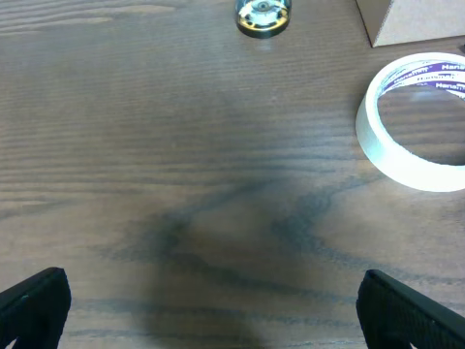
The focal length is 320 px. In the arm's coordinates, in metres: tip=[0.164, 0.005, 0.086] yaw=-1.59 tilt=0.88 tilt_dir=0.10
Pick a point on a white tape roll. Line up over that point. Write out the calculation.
White tape roll: pixel (448, 72)
Where the gripper would land: (231, 300)
Error right in the image: about 0.148 m
Error up in the image: about 0.141 m
Image right, in the arm's axes = (cos(yaw), sin(yaw)) = (cos(-1.59), sin(-1.59)) = (-0.019, -1.000)
Image up, in the arm's axes = (-sin(yaw), cos(yaw)) = (1.000, -0.019)
Move = error right * image right + error up * image up = 0.148 * (-0.019, -1.000) + 0.141 * (1.000, -0.019) = (0.138, -0.151) m
Goal = tip + move = (0.164, 0.005) + (0.138, -0.151) = (0.302, -0.146) m
Length of the move = sqrt(0.138^2 + (-0.151)^2) = 0.205 m
Already lined up (within 0.02 m)? 0.205 >= 0.02, so no
